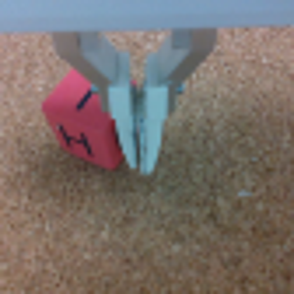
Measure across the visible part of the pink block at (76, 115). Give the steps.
Physical size ~ 4.5 cm
Edge pixels: (58, 84), (106, 165)
Size in the image = sqrt((106 - 58)**2 + (165 - 84)**2) = 94 px
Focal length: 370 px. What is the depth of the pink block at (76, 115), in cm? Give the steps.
Distance = focal length * physical size / size in the image = 370 * 4.5 / 94 = 17.7 cm
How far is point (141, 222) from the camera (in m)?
0.179
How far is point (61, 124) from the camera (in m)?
0.178
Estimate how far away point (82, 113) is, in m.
0.163
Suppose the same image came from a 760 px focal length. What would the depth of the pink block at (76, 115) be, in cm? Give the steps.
Distance = focal length * physical size / size in the image = 760 * 4.5 / 94 = 36.4 cm
